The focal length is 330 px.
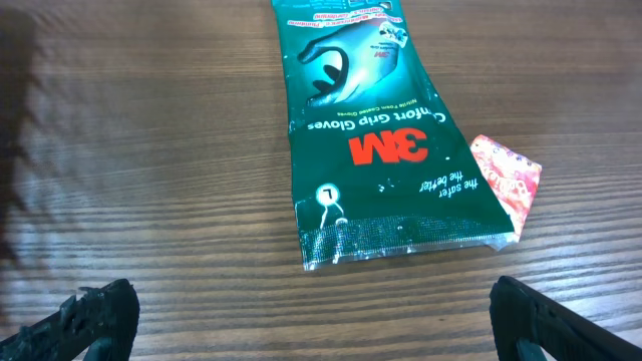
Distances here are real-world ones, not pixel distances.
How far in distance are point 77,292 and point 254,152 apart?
5.63 inches

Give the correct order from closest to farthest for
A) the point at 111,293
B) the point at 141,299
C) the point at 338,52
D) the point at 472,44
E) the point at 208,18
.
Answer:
the point at 111,293 → the point at 141,299 → the point at 338,52 → the point at 208,18 → the point at 472,44

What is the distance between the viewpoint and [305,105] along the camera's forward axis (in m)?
0.263

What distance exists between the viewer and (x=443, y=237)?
0.691 feet

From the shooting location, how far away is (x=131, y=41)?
0.973 feet

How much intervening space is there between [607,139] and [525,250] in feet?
0.545

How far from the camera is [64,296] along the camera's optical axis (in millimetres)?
191

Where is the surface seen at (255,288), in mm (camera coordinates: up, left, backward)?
(-68, 43, -207)

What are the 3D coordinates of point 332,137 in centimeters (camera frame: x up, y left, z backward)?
(3.2, -0.8, -24.4)

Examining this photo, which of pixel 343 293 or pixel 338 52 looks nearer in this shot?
pixel 343 293

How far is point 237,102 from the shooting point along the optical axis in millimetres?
277

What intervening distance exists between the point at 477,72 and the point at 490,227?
19.2 centimetres

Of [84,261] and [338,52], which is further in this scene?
[338,52]

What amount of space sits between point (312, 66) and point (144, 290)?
0.701 feet

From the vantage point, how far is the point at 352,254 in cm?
20.4

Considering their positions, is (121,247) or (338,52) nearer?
(121,247)

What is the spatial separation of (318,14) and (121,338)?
0.316 m

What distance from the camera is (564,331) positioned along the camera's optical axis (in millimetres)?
66

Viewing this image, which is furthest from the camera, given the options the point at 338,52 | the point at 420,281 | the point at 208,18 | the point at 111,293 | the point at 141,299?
the point at 208,18

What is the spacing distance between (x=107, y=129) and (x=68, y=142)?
27mm

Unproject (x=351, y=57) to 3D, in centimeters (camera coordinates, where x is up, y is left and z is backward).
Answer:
(11.1, -2.6, -29.2)

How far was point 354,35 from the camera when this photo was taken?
30.6 centimetres

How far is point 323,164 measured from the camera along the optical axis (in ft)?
0.750
